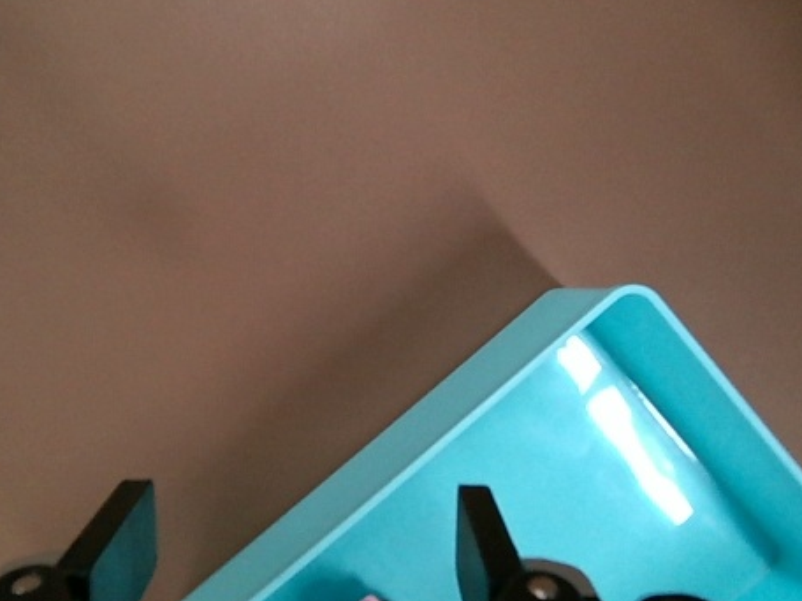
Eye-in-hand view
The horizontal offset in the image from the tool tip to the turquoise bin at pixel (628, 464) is 17.7 cm to the right.
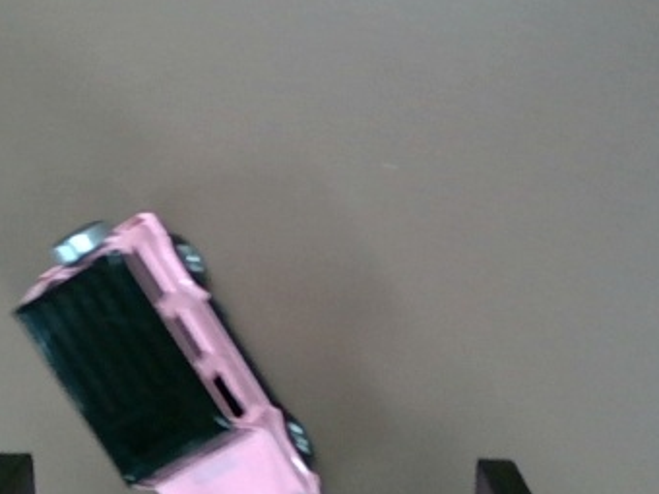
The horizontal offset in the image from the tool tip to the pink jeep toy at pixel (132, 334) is 4.6 cm to the left.
